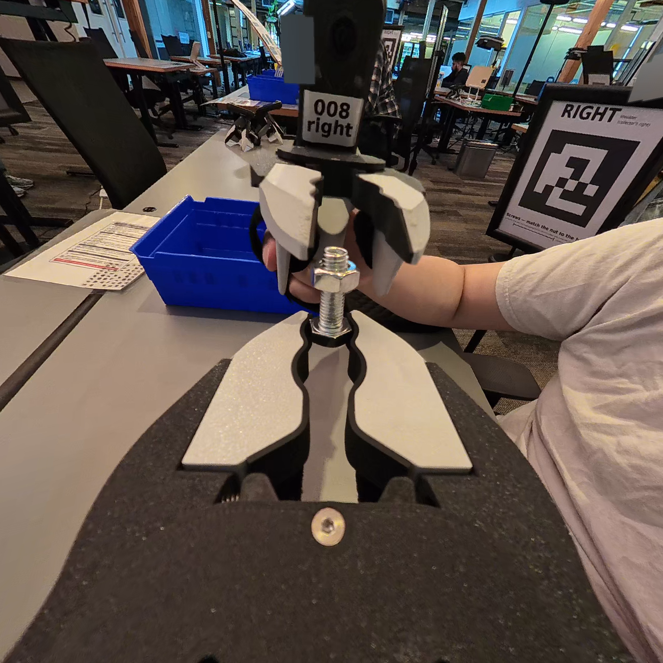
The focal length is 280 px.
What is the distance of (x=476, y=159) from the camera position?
144.19 inches

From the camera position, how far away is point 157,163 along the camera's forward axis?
3.965ft

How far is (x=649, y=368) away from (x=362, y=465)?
0.333m

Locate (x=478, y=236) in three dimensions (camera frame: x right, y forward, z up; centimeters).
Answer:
(130.1, 246.8, 84.1)

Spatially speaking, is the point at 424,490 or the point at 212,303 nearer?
the point at 424,490

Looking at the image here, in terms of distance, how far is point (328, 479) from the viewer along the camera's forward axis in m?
0.286

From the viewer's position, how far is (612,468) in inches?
10.05

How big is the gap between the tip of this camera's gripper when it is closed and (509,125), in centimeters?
625.6

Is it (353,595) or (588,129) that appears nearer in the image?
(353,595)

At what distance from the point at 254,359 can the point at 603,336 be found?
362mm

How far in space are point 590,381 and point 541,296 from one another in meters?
0.104

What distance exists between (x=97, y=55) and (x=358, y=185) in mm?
1499

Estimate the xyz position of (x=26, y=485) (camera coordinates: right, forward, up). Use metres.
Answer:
(-0.282, 0.257, -0.142)

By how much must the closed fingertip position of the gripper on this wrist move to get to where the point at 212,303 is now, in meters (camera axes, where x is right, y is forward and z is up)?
(-0.188, 0.298, 0.037)

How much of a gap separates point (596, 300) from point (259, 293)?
16.27 inches

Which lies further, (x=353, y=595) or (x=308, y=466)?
(x=308, y=466)

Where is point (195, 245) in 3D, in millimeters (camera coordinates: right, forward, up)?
(-269, 552, 170)

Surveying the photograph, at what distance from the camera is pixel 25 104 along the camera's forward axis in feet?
14.199

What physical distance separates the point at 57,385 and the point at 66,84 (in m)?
1.057

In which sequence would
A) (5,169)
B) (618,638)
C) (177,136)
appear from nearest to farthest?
1. (618,638)
2. (5,169)
3. (177,136)

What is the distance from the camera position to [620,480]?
0.249m

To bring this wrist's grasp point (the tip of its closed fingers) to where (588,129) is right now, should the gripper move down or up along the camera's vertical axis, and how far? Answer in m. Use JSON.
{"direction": "up", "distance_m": 0.377}

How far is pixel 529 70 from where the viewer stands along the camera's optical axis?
4.604m

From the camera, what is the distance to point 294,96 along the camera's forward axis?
1.619 m

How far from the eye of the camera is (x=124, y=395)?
1.082 ft

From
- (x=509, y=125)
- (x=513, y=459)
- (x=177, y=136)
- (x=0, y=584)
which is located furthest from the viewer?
(x=509, y=125)

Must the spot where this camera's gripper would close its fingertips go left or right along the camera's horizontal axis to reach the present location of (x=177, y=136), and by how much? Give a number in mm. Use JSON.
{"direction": "left", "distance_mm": 2201}
